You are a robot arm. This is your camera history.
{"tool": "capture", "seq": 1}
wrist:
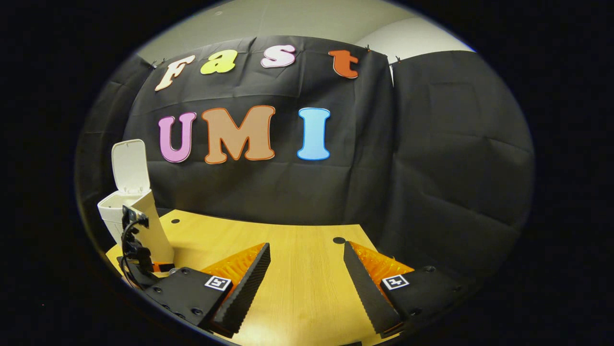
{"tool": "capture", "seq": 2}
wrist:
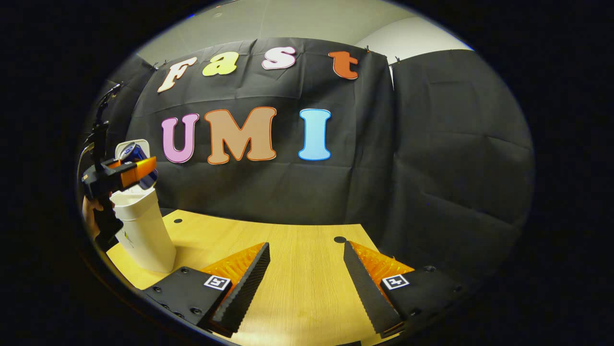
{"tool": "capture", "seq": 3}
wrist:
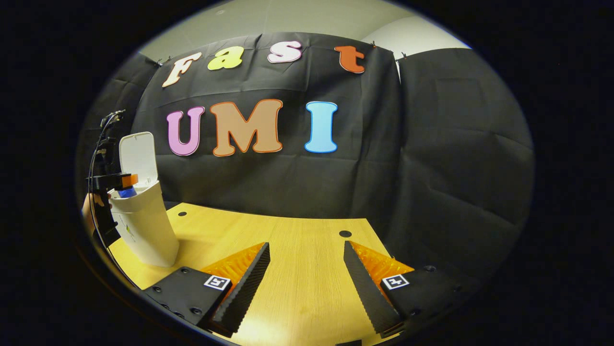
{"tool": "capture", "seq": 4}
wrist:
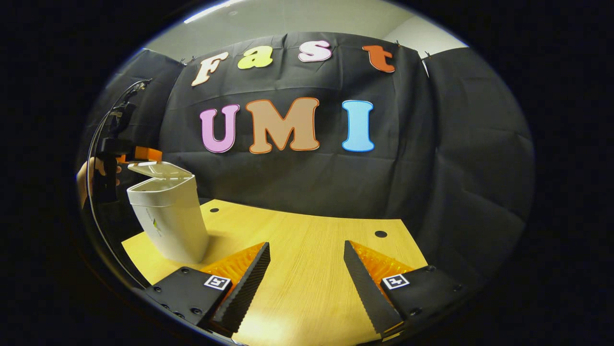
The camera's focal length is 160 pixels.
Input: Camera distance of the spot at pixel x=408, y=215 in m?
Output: ~0.753m
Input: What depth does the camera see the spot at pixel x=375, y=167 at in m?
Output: ~0.704m
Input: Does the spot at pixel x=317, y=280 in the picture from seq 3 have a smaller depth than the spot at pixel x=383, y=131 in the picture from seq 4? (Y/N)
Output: Y
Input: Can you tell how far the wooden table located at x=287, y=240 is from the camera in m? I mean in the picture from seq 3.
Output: ~0.557m
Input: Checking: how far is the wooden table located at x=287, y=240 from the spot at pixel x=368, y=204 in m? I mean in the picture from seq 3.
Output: ~0.524m
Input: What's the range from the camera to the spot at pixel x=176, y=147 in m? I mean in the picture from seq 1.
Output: ~0.642m
